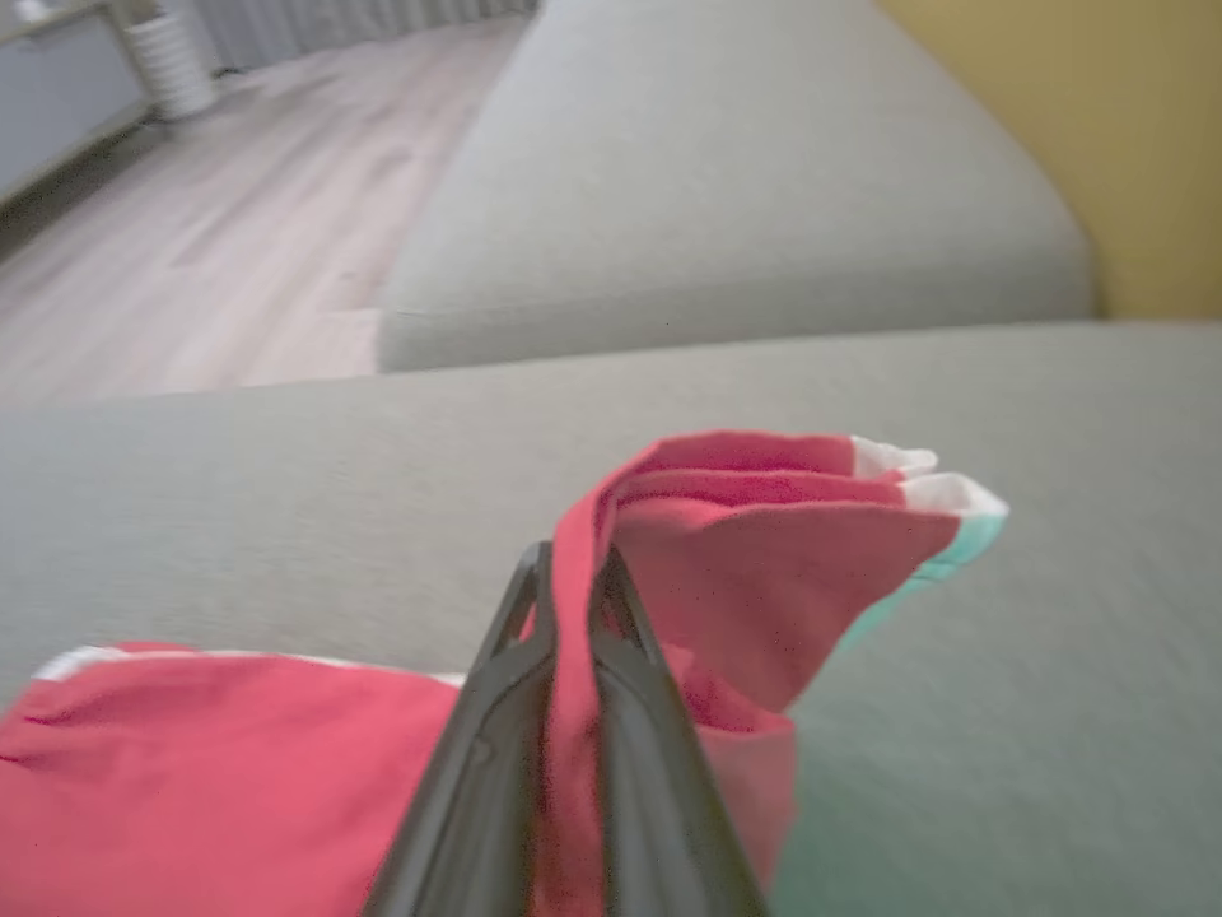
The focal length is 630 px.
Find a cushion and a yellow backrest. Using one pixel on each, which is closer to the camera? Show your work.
Cushion: pixel (738, 176), depth ≈ 48.7 cm
Yellow backrest: pixel (1185, 106), depth ≈ 35.8 cm
Compare the depths: 35.8 < 48.7
Closer to the camera: yellow backrest
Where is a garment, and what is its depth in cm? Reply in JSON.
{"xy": [183, 785], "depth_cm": 16.6}
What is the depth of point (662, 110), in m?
0.587
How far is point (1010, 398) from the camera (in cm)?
26.9
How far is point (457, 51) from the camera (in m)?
2.558
